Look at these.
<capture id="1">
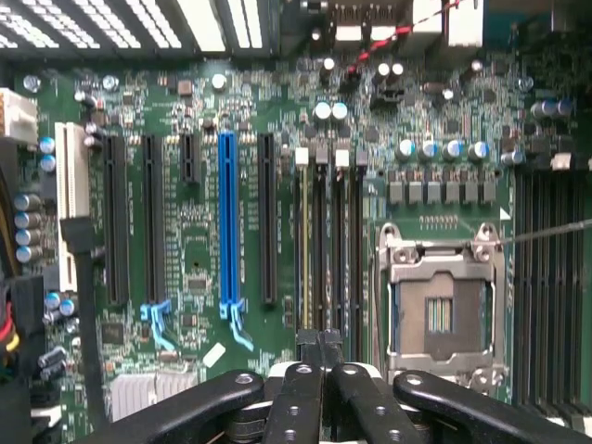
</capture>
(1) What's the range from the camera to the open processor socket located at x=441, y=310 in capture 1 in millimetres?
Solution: Approximately 203 millimeters.
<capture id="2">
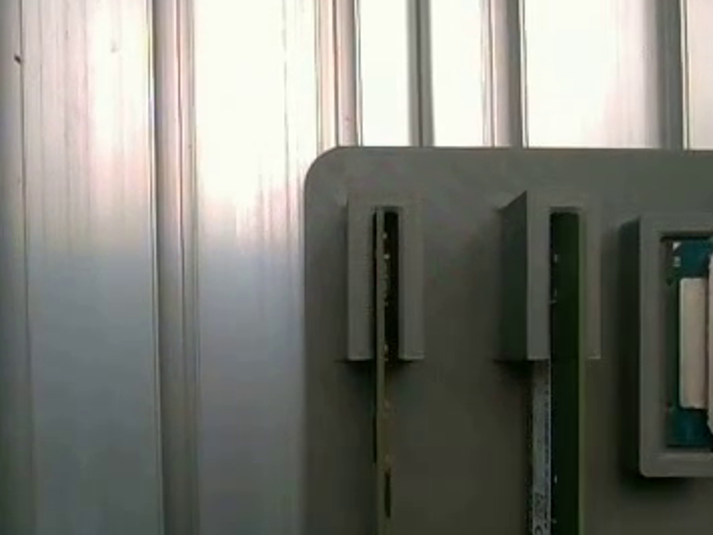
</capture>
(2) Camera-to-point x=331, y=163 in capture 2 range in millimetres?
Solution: Looks like 188 millimeters.
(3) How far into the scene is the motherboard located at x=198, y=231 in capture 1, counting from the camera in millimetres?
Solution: The depth is 201 millimeters.
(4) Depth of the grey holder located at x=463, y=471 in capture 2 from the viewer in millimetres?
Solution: Around 179 millimeters.
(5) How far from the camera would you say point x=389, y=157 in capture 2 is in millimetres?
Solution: The depth is 188 millimeters.
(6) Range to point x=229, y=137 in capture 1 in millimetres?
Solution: Maybe 191 millimeters.
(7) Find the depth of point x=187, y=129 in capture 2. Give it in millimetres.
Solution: Roughly 193 millimeters from the viewpoint.
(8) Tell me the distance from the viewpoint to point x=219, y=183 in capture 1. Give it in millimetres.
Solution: Point x=219, y=183 in capture 1 sits about 195 millimeters away.
